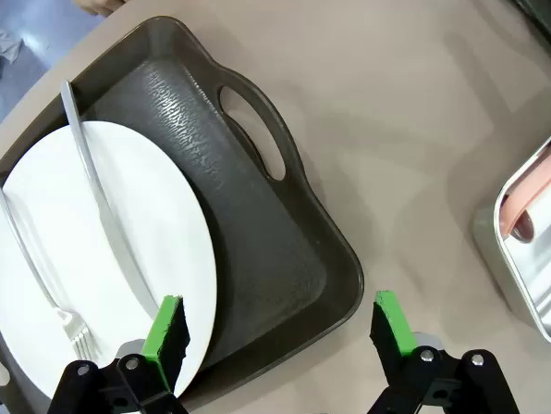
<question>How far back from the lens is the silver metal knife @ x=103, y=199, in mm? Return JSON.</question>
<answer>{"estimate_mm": 239}</answer>
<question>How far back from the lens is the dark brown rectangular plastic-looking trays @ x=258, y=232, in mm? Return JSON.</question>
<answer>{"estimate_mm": 242}</answer>
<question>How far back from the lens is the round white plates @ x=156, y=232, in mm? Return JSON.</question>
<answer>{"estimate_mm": 235}</answer>
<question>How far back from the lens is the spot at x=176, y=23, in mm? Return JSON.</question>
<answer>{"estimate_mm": 244}</answer>
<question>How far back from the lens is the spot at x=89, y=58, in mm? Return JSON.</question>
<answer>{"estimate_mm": 284}</answer>
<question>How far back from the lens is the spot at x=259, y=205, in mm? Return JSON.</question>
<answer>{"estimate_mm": 244}</answer>
